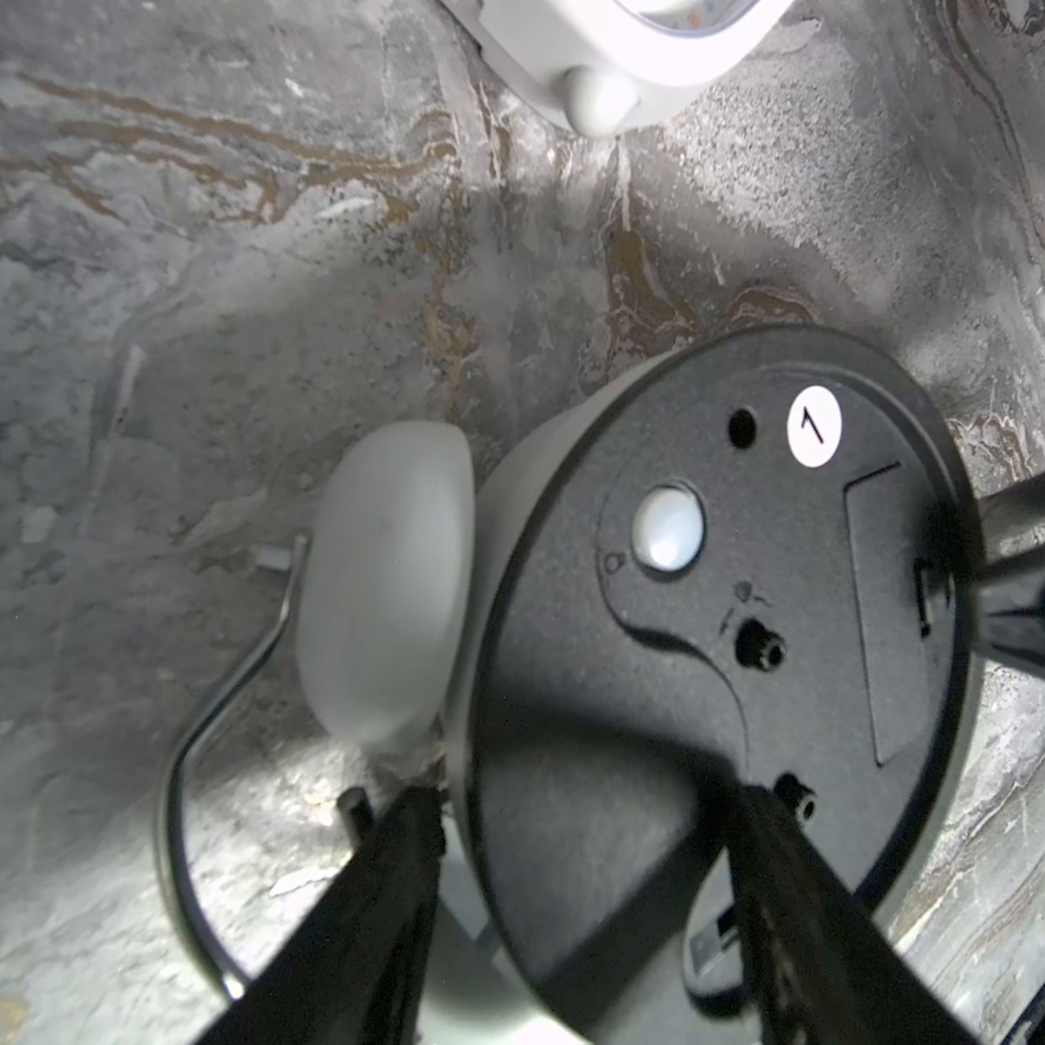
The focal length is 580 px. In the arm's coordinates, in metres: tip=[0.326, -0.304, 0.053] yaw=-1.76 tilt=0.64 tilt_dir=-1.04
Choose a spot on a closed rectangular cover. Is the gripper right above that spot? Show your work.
Closed rectangular cover: at (888, 616)
Where the gripper would land: (589, 825)
Error right in the image ≈ 0.061 m
Error up in the image ≈ 0.026 m
Image right, in the arm's axes = (cos(yaw), sin(yaw)) = (cos(-1.76), sin(-1.76)) = (-0.188, -0.982)
Image up, in the arm's axes = (-sin(yaw), cos(yaw)) = (0.982, -0.188)
Move = error right × image right + error up × image up = 0.061 × (-0.188, -0.982) + 0.026 × (0.982, -0.188) = (0.014, -0.065) m
New position = tip + move = (0.326, -0.304) + (0.014, -0.065) = (0.340, -0.369) m
Distance to move = √(0.014² + (-0.065)²) = 0.066 m
Lined up (within 0.02 m)? 0.066 ≥ 0.02, so no
